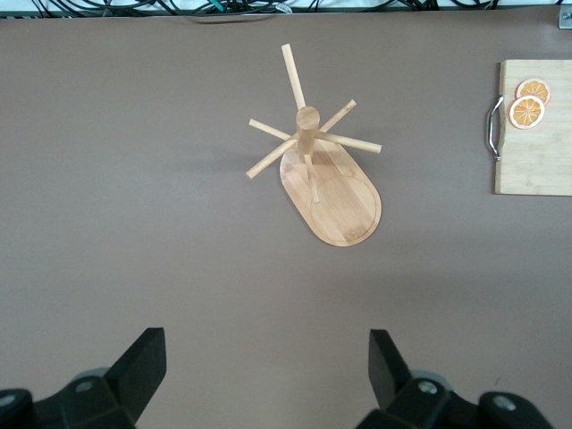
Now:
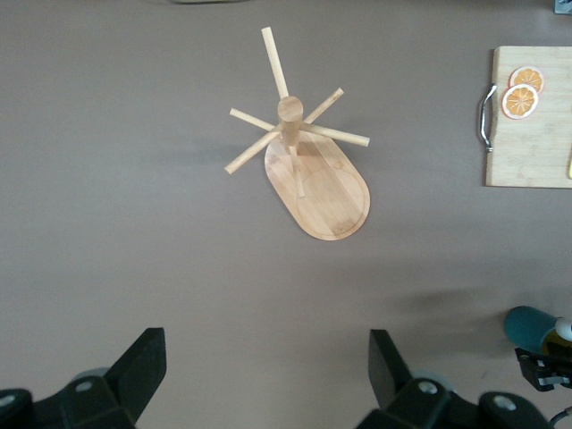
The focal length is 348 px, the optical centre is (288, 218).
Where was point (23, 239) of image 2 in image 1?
[51, 244]
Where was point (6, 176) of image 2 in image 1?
[37, 184]
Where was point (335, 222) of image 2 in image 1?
[347, 229]
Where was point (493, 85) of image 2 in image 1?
[500, 96]
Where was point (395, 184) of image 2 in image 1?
[406, 192]
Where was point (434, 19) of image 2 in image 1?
[442, 35]
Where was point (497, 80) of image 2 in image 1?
[504, 92]
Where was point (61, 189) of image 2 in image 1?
[87, 196]
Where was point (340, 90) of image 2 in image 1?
[352, 102]
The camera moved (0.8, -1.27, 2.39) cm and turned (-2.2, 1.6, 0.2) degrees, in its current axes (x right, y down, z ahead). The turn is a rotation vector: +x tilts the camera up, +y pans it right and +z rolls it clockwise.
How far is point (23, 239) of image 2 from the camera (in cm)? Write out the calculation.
In image 1: (51, 244)
Lens distortion: small
Corrected for the turn = (51, 244) rotated by (2.2, -1.6, -0.2) degrees = (37, 232)
Disparity in x = 37 − 23 = 14 px
Pixels from centre = 37 − 288 = -251 px
Depth = (focal length × move right − pixels from centre × move ahead) / disparity = (348 × 0.8 − (-251) × 2.39) / 14 = (278.4 − (-599.89)) / 14 = 878.29 / 14 = 62.7 cm
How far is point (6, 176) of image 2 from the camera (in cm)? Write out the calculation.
In image 1: (37, 184)
Lens distortion: small
Corrected for the turn = (37, 184) rotated by (2.2, -1.6, -0.2) degrees = (21, 171)
Disparity in x = 21 − 6 = 15 px
Pixels from centre = 21 − 288 = -267 px
Depth = (focal length × move right − pixels from centre × move ahead) / disparity = (348 × 0.8 − (-267) × 2.39) / 15 = (278.4 − (-638.13)) / 15 = 916.53 / 15 = 61.1 cm
